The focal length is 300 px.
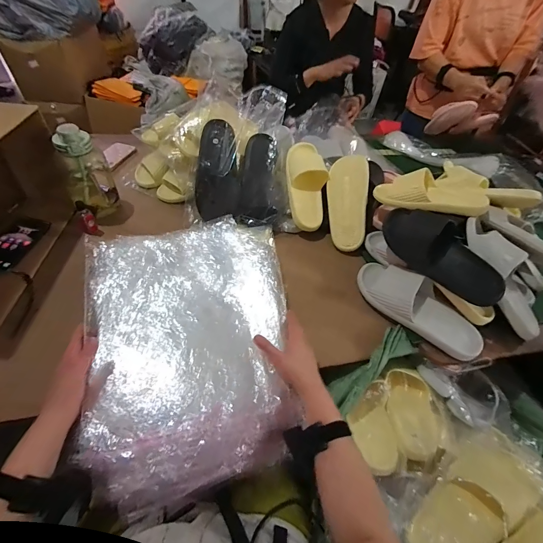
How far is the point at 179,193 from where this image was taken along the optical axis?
34.62 inches

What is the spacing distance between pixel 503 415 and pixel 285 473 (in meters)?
0.51

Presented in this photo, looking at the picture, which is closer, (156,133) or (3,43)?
(156,133)

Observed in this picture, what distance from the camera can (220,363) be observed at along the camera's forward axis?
1.723 feet

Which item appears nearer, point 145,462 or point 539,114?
point 145,462

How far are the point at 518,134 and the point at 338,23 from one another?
3.067 feet

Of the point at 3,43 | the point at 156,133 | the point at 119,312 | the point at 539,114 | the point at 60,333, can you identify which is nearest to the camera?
the point at 119,312

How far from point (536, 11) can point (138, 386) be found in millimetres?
1812

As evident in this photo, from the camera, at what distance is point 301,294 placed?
686 millimetres

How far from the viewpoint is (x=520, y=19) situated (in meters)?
1.14

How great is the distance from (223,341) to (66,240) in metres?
0.48

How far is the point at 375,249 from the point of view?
2.533 ft

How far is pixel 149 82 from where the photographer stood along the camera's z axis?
131.5 cm

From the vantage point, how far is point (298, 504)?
54.6 cm

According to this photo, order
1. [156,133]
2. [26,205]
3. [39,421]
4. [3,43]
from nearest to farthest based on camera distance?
[39,421]
[26,205]
[156,133]
[3,43]

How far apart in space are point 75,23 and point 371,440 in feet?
8.84

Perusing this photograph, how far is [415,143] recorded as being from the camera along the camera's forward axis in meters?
1.22

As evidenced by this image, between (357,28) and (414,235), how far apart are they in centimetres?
109.0

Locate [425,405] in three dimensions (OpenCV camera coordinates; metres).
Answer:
(0.319, 0.278, 0.618)

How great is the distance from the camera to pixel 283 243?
2.645 feet

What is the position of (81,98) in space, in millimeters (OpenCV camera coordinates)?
(-1382, -1253, 2162)

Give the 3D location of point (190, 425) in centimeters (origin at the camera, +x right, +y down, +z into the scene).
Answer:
(-12.3, 23.6, 45.6)
